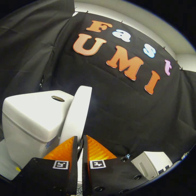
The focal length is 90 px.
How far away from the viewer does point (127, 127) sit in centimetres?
111.5

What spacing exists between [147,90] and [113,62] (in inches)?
23.97

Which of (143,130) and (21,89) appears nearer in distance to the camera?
(21,89)

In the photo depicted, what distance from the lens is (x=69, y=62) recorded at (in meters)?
0.99

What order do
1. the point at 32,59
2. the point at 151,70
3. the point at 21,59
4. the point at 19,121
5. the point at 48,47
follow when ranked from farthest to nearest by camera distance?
1. the point at 151,70
2. the point at 48,47
3. the point at 32,59
4. the point at 21,59
5. the point at 19,121

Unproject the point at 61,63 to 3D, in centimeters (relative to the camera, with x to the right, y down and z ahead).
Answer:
(-45.9, -52.3, 99.8)

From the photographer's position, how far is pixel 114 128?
112.3cm

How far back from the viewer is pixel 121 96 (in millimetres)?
1045

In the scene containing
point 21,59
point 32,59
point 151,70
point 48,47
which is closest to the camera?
point 21,59

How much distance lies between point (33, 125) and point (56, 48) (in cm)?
121.9

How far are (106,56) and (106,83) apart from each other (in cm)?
38.6

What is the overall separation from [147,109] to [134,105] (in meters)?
0.23

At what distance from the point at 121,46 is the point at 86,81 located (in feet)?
2.42

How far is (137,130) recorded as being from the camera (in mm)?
1124

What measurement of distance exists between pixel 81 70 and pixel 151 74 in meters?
0.94

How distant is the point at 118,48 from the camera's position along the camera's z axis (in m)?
0.93

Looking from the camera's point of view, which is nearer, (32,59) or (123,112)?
(32,59)

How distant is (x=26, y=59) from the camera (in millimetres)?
591

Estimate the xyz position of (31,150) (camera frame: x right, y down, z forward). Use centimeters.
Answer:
(-14.2, 14.0, 11.9)

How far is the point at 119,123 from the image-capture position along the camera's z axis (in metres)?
1.11

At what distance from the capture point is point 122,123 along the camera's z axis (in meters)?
1.11

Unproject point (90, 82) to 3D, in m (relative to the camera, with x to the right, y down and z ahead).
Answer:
(-0.081, -0.209, 1.025)
